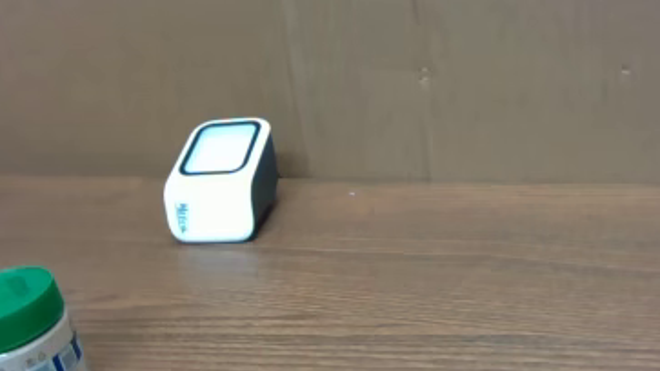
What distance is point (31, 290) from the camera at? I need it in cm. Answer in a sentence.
The depth at point (31, 290) is 37.2 cm.
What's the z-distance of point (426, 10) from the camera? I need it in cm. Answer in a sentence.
The estimated depth of point (426, 10) from the camera is 58.2 cm.
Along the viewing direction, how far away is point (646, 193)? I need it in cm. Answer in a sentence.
The distance from the camera to point (646, 193) is 54.6 cm.
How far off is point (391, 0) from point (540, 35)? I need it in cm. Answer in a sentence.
Between point (540, 35) and point (391, 0), the distance is 15.0 cm.
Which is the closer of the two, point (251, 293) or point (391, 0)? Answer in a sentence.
From the camera's viewpoint, the closer of point (251, 293) and point (391, 0) is point (251, 293).
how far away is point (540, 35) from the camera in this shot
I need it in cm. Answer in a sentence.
From where the picture was taken, point (540, 35) is about 54.9 cm away.
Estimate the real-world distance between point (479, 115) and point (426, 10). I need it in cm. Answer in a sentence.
The real-world distance between point (479, 115) and point (426, 10) is approximately 11.9 cm.
